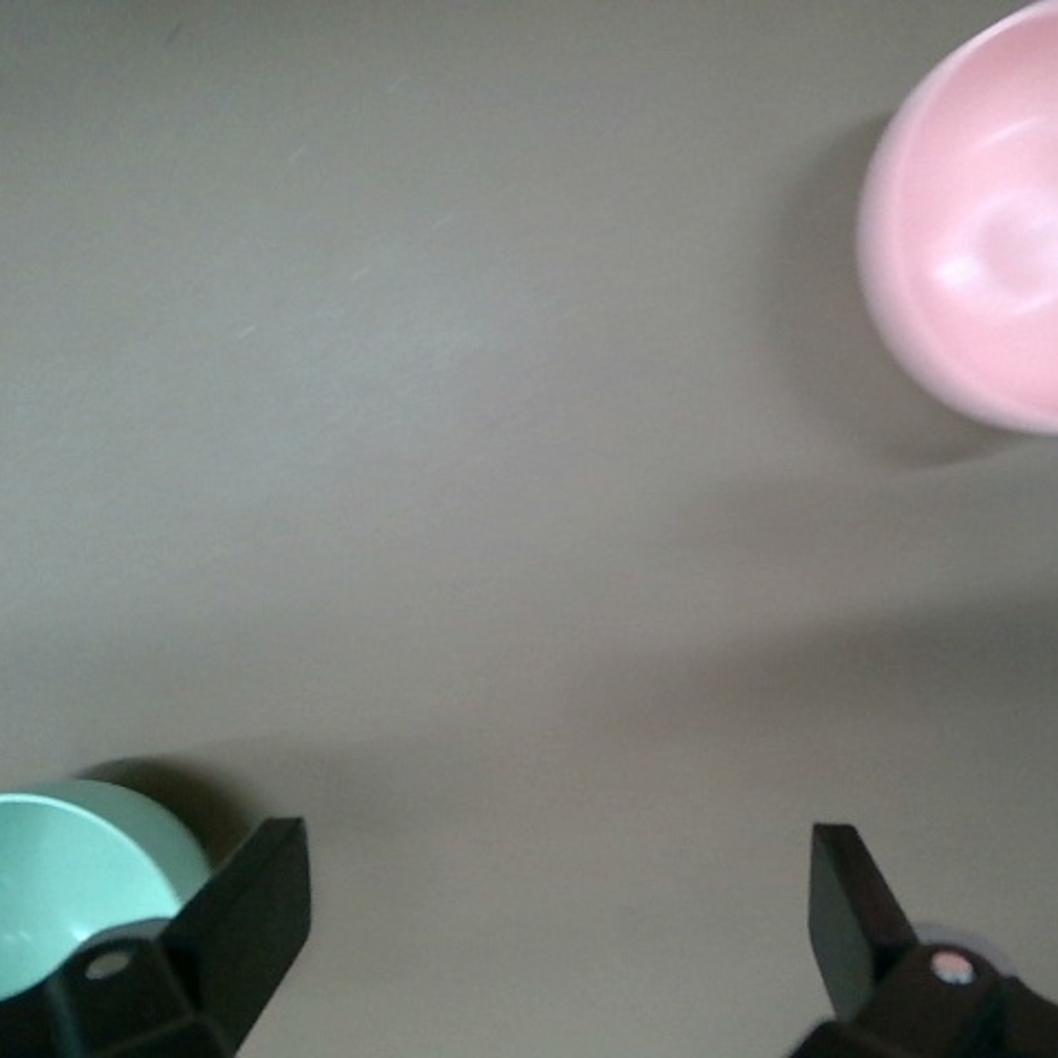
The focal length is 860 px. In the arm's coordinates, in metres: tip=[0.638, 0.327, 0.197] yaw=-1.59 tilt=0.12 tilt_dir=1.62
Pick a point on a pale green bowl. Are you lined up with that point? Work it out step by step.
Pale green bowl: pixel (25, 871)
Going straight down, the gripper lands at: (653, 612)
Gap right in the picture: about -0.303 m
Gap up in the picture: about -0.128 m
Picture right, in the arm's axes = (cos(yaw), sin(yaw)) = (cos(-1.59), sin(-1.59)) = (-0.019, -1.000)
Picture up, in the arm's axes = (-sin(yaw), cos(yaw)) = (1.000, -0.019)
Move = gap right * picture right + gap up * picture up = -0.303 * (-0.019, -1.000) + (-0.128) * (1.000, -0.019) = (-0.122, 0.305) m
New position = tip + move = (0.638, 0.327) + (-0.122, 0.305) = (0.516, 0.632) m
Distance to move = sqrt((-0.122)^2 + 0.305^2) = 0.328 m
Lined up (within 0.02 m)? 0.328 >= 0.02, so no
